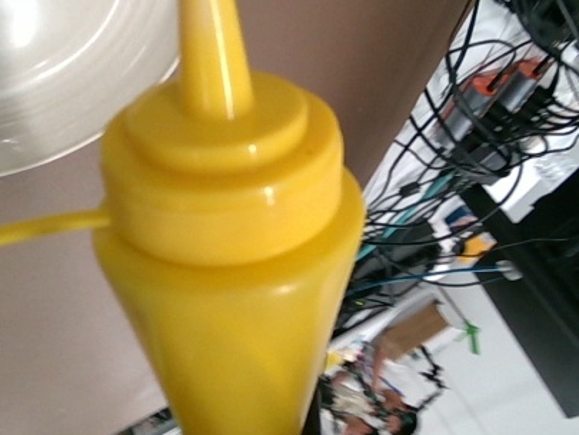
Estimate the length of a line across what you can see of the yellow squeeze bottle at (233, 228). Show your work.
Real size ≈ 3.6 cm
Opposite edges: (106, 197), (352, 258)
Size in pixels = √((352 − 106)² + (258 − 197)²) = 253 px
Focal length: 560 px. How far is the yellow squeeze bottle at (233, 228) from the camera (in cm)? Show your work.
Distance from the camera = focal length × real size / size in pixels = 560 × 3.6 / 253 = 8.0 cm
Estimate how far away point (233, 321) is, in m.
0.077
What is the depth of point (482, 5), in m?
0.475
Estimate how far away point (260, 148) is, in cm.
7.3
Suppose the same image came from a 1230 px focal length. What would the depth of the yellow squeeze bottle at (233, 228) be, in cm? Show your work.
Distance from the camera = focal length × real size / size in pixels = 1230 × 3.6 / 253 = 17.5 cm
